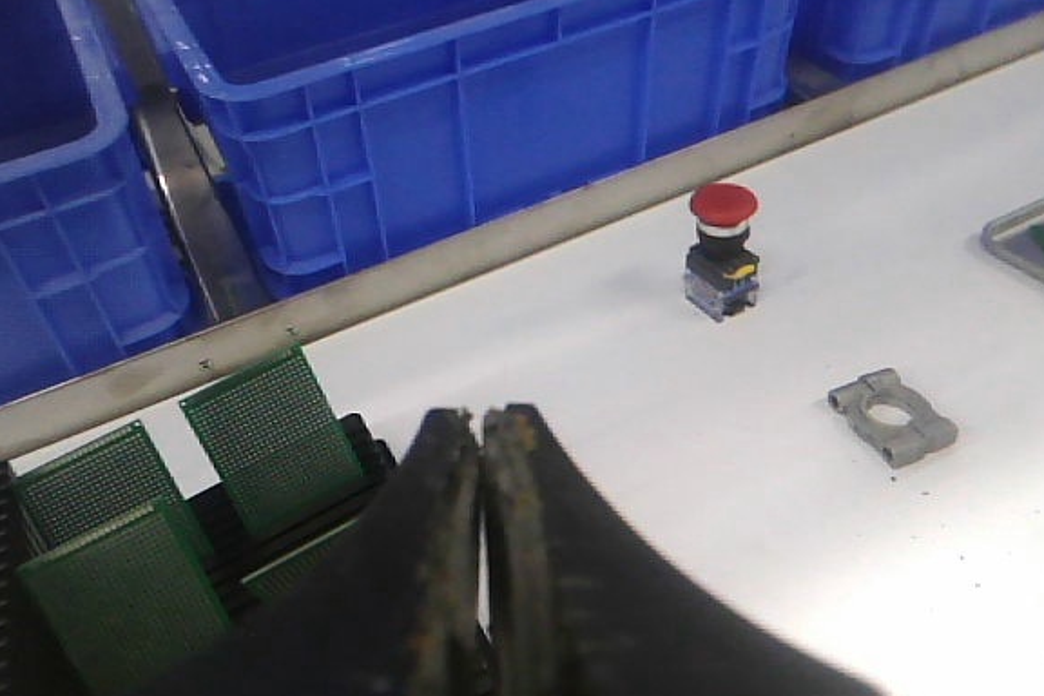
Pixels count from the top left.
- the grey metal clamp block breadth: 5.2 centimetres.
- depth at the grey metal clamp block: 44.1 centimetres.
